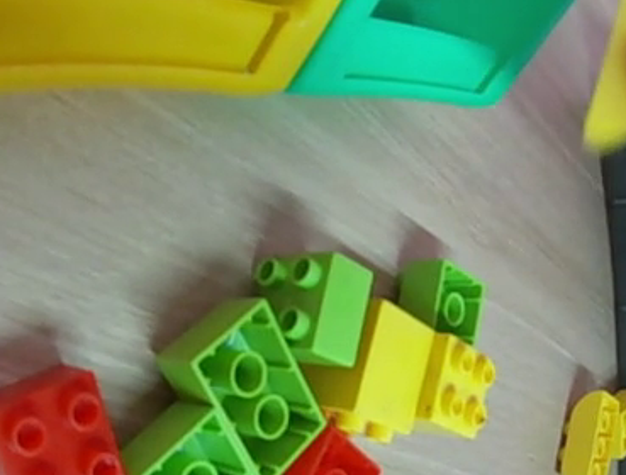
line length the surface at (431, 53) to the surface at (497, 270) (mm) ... 142
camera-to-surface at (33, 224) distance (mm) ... 180
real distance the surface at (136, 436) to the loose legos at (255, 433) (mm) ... 35
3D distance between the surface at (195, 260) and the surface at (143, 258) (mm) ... 19
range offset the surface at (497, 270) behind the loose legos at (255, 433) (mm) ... 142
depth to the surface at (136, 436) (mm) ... 194
